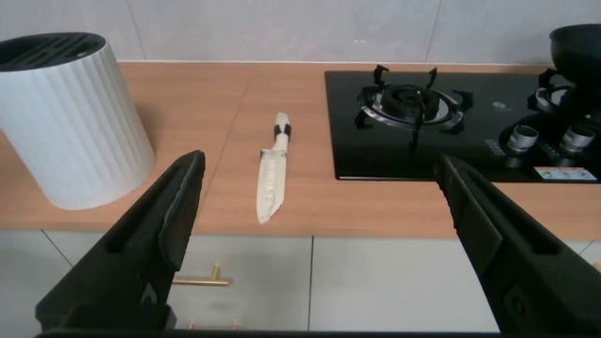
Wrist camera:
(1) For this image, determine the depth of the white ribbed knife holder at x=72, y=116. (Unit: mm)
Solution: Close to 355 millimetres.
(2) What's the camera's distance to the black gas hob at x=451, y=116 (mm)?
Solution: It's about 565 millimetres away.
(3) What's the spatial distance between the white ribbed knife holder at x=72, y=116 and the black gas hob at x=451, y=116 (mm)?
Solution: roughly 587 millimetres
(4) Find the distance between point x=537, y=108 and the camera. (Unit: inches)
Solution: Close to 23 inches.
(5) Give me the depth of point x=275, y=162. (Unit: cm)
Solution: It's 45 centimetres away.
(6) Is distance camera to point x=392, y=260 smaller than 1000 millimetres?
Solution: Yep.
